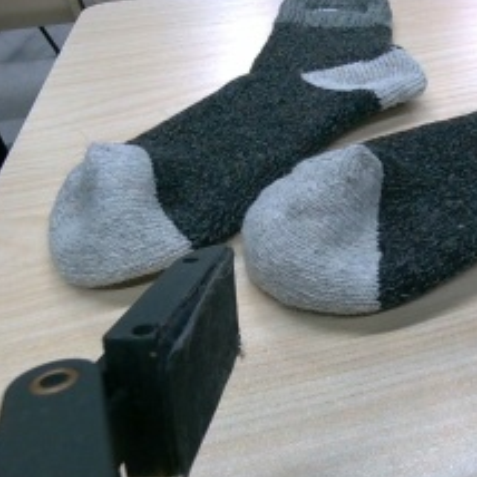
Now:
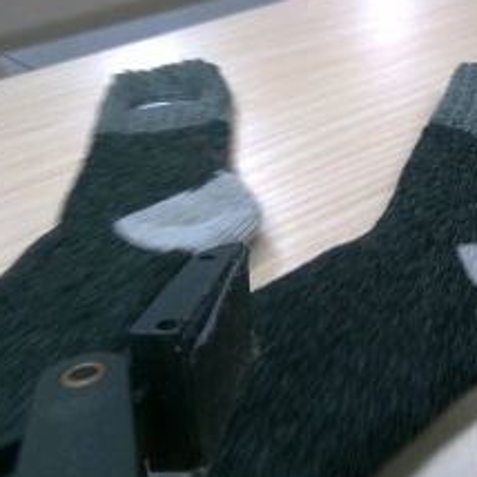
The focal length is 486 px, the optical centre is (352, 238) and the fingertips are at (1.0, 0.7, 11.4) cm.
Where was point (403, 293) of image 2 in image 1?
out of view
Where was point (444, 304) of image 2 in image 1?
out of view
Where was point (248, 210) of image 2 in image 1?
[417, 74]
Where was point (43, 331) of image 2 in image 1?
[249, 127]
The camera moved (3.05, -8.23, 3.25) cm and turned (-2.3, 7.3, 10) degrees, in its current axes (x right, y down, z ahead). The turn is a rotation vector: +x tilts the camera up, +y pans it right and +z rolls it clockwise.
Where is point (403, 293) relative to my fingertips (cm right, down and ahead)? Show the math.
Same point in image 1: out of view, so can't triangulate
Depth by eye ≈ 18.6 cm
Right of the camera = (x − centre x) × depth ÷ focal length = (403 − 352) × 18.6 ÷ 486 = 2.0 cm
Down from the camera = (y − centre y) × depth ÷ focal length = (293 − 238) × 18.6 ÷ 486 = 2.1 cm
From the fingertips = (right, down, depth) − fingertips = (2.0, 2.1, 18.6) − (1.0, 0.7, 11.4) = (1.0, 1.4, 7.2) cm
Would the fingertips close on that exact spot? no
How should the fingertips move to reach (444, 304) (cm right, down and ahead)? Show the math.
Same point in image 1: out of view, so can't triangulate
Depth by eye ≈ 18.1 cm
Right of the camera = (x − centre x) × depth ÷ focal length = (444 − 352) × 18.1 ÷ 486 = 3.4 cm
Down from the camera = (y − centre y) × depth ÷ focal length = (304 − 238) × 18.1 ÷ 486 = 2.5 cm
From the fingertips = (right, down, depth) − fingertips = (3.4, 2.5, 18.1) − (1.0, 0.7, 11.4) = (2.4, 1.8, 6.7) cm
Would the fingertips close on that exact spot? no
